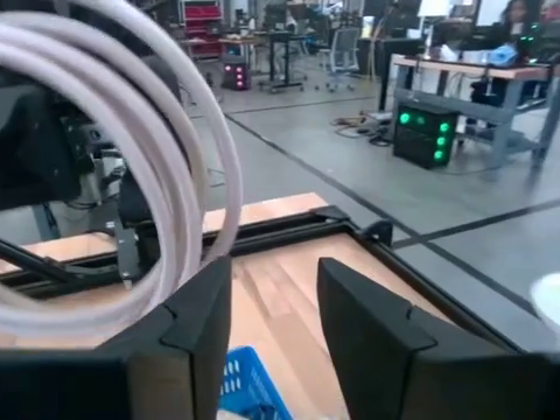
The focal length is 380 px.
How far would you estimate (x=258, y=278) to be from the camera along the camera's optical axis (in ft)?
2.059

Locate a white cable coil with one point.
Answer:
[142,131]

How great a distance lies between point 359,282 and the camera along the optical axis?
8.9 centimetres

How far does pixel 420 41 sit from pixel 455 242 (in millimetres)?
2233

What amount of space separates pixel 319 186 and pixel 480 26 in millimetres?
1836

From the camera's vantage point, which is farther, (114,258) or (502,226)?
(502,226)

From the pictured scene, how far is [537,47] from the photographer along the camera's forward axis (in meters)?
3.095

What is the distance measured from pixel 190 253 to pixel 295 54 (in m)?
6.404

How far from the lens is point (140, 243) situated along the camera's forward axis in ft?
2.025

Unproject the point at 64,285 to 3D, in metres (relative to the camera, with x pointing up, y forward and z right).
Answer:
(-0.118, 0.565, -0.338)

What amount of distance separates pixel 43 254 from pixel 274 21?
585.2 centimetres

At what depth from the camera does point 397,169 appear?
136.11 inches

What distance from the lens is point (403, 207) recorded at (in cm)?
279.5

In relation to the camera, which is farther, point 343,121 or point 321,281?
point 343,121

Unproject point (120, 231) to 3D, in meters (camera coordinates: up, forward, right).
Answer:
(-0.041, 0.698, -0.304)

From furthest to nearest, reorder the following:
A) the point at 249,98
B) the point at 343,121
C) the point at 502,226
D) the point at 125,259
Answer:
the point at 249,98
the point at 343,121
the point at 502,226
the point at 125,259

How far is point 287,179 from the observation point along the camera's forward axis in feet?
10.666

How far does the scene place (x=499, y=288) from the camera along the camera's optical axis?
6.536ft
